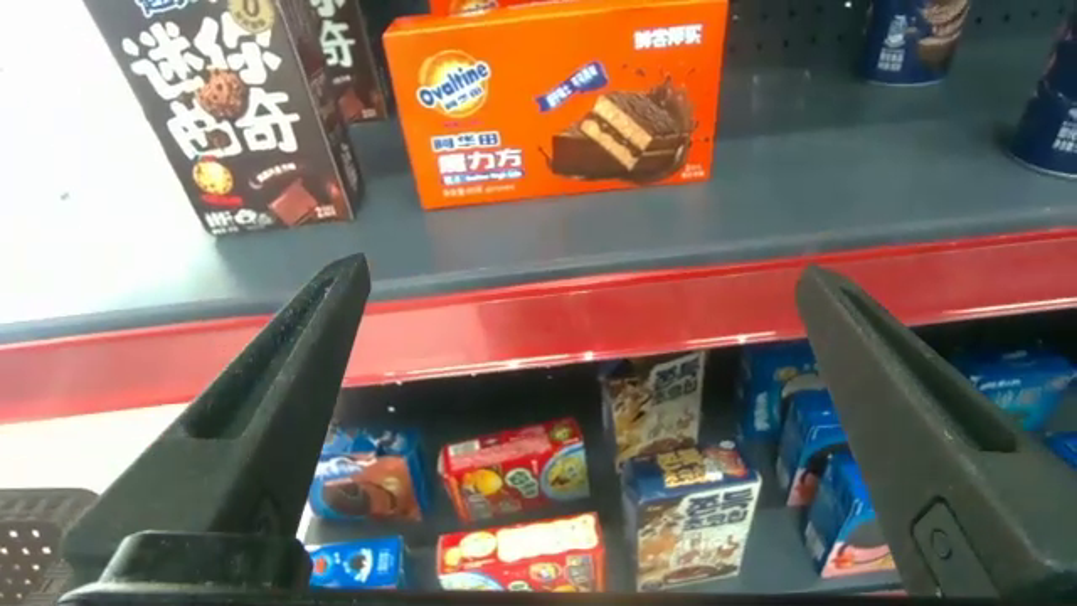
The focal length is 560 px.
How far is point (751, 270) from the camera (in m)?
0.273
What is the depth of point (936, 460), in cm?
8.1
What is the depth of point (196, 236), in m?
0.340
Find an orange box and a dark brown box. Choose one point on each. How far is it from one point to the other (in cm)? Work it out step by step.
Orange box: pixel (559, 93), depth ≈ 29.7 cm
Dark brown box: pixel (222, 61), depth ≈ 27.2 cm
Offset in the image plane ≈ 16.8 cm
Depth offset = 29.7 − 27.2 = 2.5 cm
Straight-line distance = √(offset in the image plane² + depth offset²) = √(16.8² + 2.5²) = 17.0 cm
